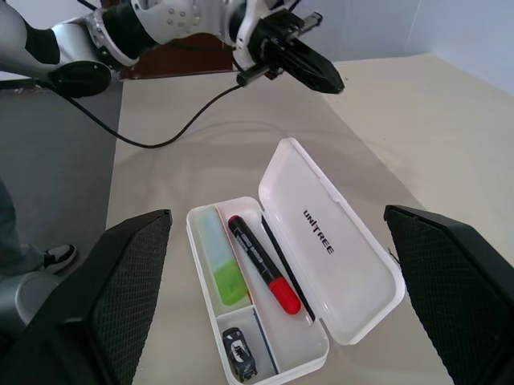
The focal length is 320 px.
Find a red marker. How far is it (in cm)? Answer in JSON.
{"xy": [275, 281], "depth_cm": 29.8}
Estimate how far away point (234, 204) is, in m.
0.380
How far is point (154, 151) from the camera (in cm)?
46.5
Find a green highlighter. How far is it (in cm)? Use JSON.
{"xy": [230, 284], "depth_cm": 30.0}
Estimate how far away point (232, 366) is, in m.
0.257
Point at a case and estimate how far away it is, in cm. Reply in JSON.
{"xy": [352, 285], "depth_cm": 24.3}
